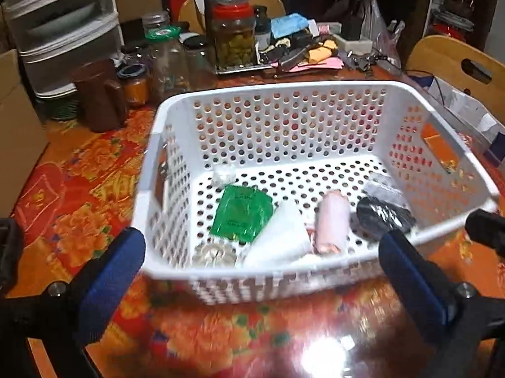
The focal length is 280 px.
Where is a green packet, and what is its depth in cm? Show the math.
Pixel: (245, 210)
Opposite edges: (235, 240), (252, 187)
Apparent span = sqrt((252 - 235)^2 + (240 - 187)^2) = 56 px
Physical span ≈ 6.5 cm
Distance from the camera = focal length * physical span / apparent span = 280 * 6.5 / 56 = 32.5 cm
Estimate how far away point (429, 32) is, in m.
1.765
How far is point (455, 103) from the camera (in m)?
0.627
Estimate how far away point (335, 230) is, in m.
0.275
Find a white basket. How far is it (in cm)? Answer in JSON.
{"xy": [297, 142], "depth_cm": 36.0}
